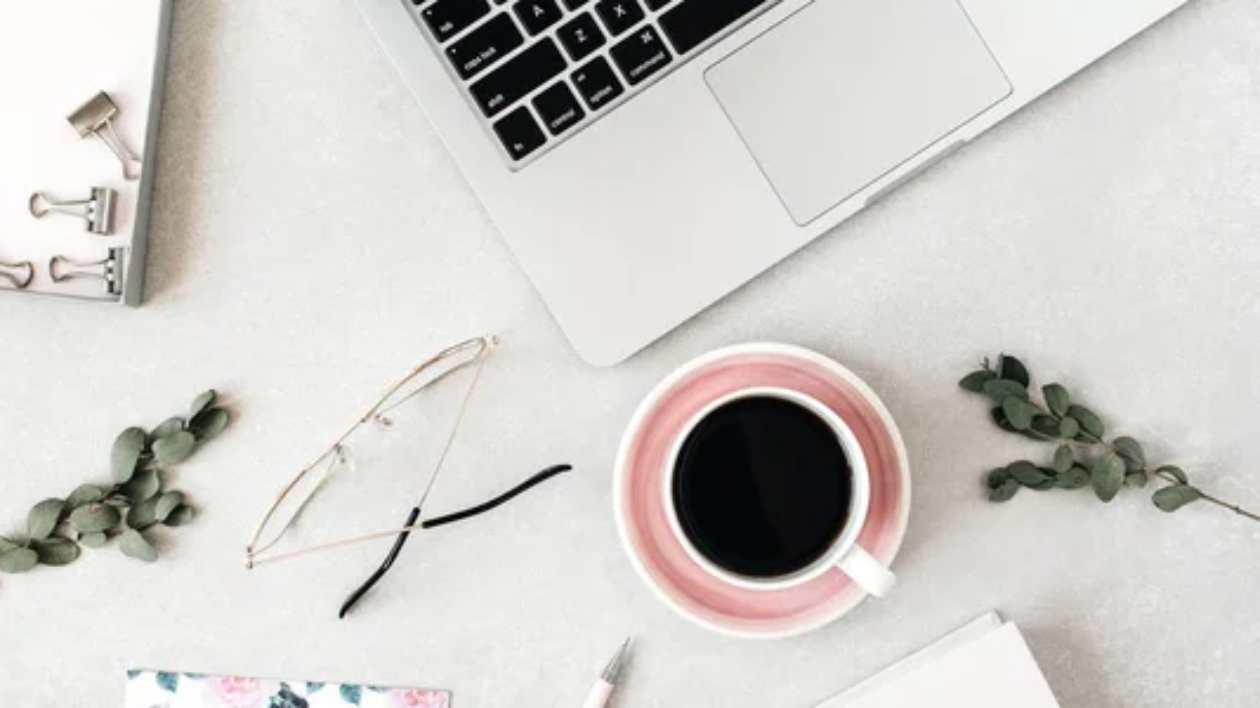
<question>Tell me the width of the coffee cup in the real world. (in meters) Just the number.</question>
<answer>0.080</answer>
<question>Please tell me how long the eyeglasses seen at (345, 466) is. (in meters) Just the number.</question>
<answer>0.143</answer>
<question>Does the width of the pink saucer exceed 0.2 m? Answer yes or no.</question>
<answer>no</answer>
